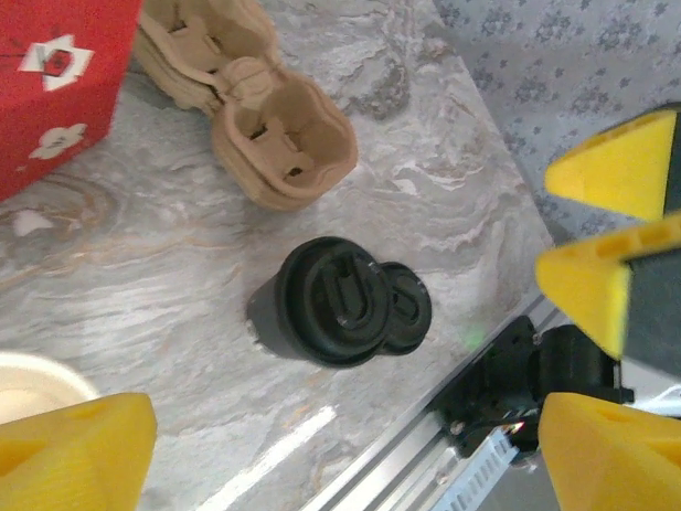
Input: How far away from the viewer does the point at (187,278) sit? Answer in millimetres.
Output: 349
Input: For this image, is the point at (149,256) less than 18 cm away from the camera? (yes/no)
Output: no
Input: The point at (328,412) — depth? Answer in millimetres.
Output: 386
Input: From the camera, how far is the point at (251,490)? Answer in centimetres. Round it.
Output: 34
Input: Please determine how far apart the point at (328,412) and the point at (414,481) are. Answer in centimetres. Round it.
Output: 12
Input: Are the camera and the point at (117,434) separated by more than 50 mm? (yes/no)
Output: yes
